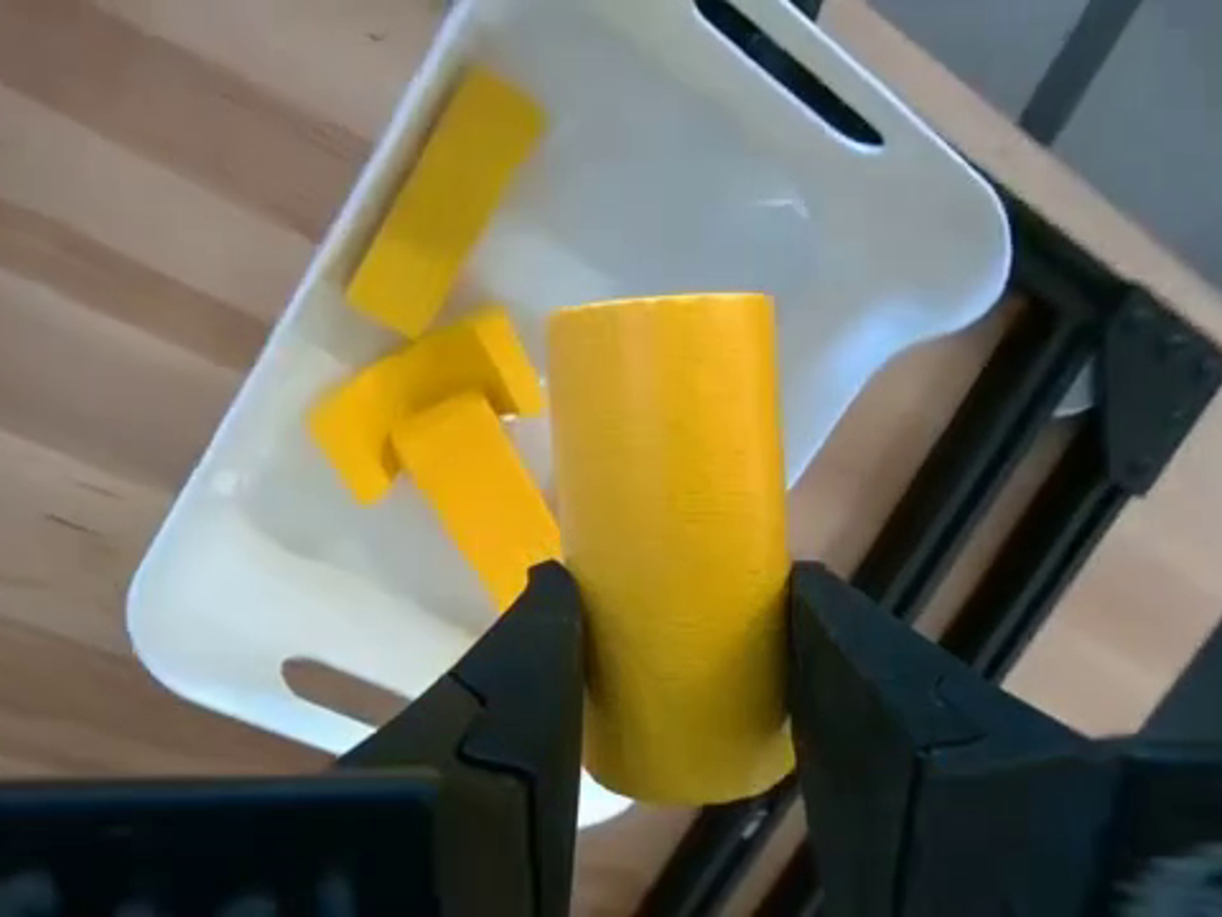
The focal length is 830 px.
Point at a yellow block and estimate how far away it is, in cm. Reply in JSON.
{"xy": [492, 123], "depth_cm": 22.3}
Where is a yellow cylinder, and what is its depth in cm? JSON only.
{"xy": [663, 378], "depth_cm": 8.9}
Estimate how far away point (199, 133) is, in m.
0.22
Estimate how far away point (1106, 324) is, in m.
0.28
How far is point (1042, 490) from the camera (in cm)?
32.4
